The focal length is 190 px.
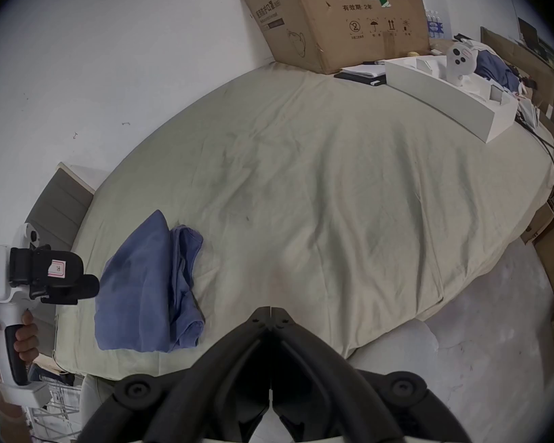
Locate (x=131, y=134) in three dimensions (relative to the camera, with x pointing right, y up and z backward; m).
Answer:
(-0.879, 0.546, -0.879)

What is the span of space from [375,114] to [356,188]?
0.190 meters

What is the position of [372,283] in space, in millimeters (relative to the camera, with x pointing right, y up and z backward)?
(91, -58, -162)

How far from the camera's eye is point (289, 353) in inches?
2.64

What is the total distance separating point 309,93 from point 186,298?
1.675 ft

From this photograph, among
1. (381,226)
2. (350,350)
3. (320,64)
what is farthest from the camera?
(320,64)

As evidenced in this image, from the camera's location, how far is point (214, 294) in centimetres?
21.4

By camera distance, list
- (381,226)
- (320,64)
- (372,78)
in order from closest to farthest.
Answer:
(381,226), (372,78), (320,64)

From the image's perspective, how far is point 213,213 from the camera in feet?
0.956

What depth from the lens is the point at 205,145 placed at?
441mm

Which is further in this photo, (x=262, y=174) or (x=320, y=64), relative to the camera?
(x=320, y=64)

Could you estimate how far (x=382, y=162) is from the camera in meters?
0.231

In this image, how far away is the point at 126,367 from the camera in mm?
189

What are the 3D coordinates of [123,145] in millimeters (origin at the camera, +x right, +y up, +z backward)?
(-961, 496, -900)

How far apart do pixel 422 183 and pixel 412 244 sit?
87 millimetres

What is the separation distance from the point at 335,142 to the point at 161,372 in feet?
1.396

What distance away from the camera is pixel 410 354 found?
0.119 m

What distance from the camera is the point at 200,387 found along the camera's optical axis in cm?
4.1

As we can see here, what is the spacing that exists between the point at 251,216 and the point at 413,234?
20.0cm

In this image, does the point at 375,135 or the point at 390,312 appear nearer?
the point at 390,312

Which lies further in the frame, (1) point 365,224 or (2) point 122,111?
(2) point 122,111

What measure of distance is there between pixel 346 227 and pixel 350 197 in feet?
0.139

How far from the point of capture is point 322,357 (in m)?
0.059
